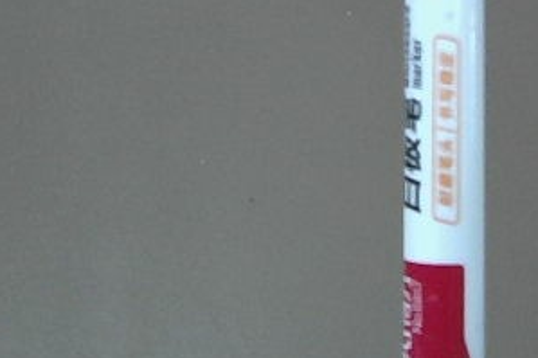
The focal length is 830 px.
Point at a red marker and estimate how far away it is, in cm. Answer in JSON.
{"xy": [443, 286], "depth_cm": 13.3}
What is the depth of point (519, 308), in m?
0.397
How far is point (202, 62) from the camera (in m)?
0.409
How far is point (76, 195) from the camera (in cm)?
42.6
